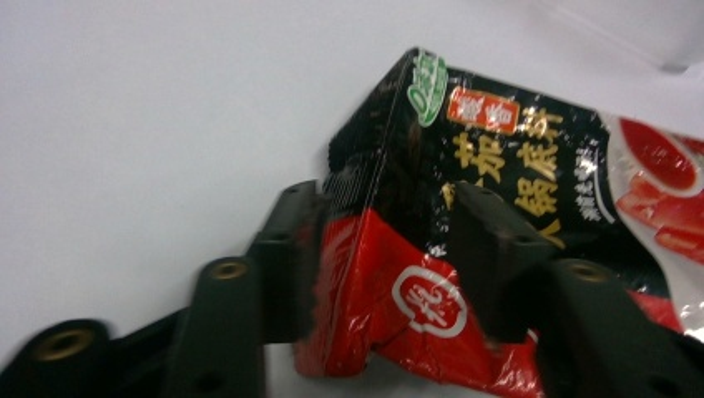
Which one is closer up, the spot at (611, 87) or the packet at (515, 156)?
The packet at (515, 156).

Report the depth value at the spot at (485, 82).
17.4 cm.

Between the spot at (193, 184) and the spot at (611, 87), what's the distance?
25.6 cm.

